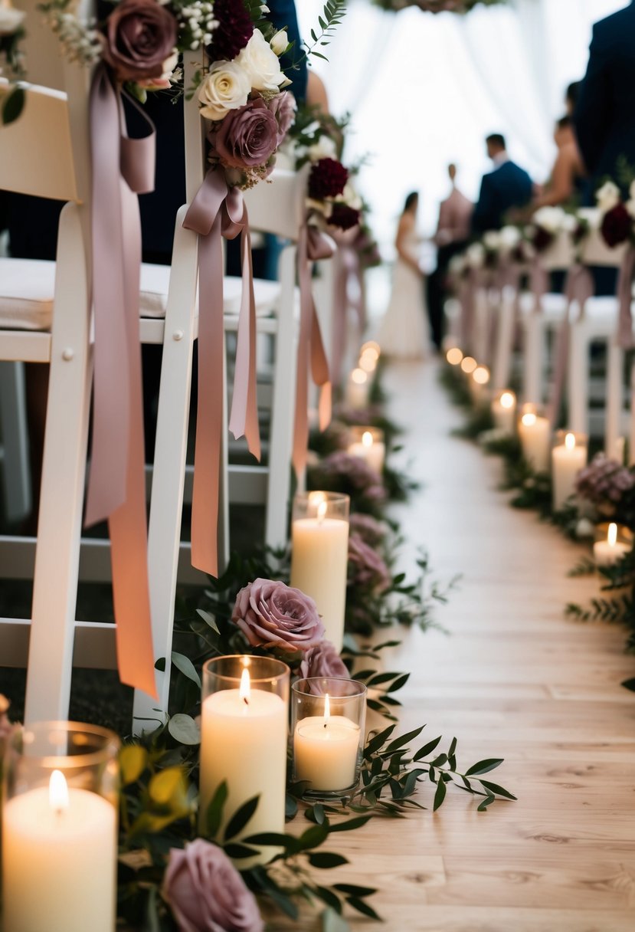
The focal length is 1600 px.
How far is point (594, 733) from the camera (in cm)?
199.4
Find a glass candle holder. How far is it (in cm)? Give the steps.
Location: (246, 741)
Edges: (242, 655), (250, 864)
Apparent size = √((250 - 242)² + (864 - 655)²) = 209 px
Real size ≈ 20.8 cm
Depth = focal length · real size / apparent size = 1600 · 20.8 / 209 = 159.2 cm
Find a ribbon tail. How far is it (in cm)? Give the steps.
Location: (246, 355)
Edges: (246, 208), (250, 452)
Apparent size = √((250 - 246)² + (452 - 208)²) = 244 px
Real size ≈ 29.8 cm
Depth = focal length · real size / apparent size = 1600 · 29.8 / 244 = 195.4 cm
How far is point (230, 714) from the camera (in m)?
1.581
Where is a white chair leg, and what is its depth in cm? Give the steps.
Location: (61, 487)
Edges: (47, 719), (76, 208)
Apparent size = √((76 - 47)² + (719 - 208)²) = 512 px
Real size ≈ 53.1 cm
Depth = focal length · real size / apparent size = 1600 · 53.1 / 512 = 165.9 cm
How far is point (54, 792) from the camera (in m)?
1.389
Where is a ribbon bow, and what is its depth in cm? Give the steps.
Location: (118, 372)
Edges: (104, 69), (128, 684)
Apparent size = √((128 - 104)² + (684 - 69)²) = 615 px
Real size ≈ 62.6 cm
Depth = focal length · real size / apparent size = 1600 · 62.6 / 615 = 162.9 cm
